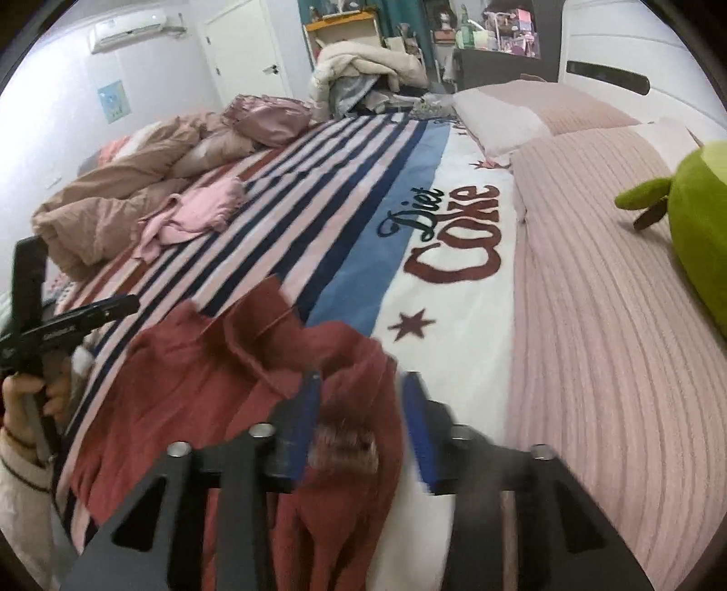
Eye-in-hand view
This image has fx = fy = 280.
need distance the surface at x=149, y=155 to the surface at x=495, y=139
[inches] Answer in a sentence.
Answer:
The distance is about 36.7 in.
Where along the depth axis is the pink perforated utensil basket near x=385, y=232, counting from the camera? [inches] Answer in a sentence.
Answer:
I can't see the pink perforated utensil basket here.
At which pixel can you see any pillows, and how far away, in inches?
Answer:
x=568, y=150, 10.0 in
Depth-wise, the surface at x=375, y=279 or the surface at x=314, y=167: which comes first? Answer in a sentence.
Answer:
The surface at x=375, y=279 is closest.
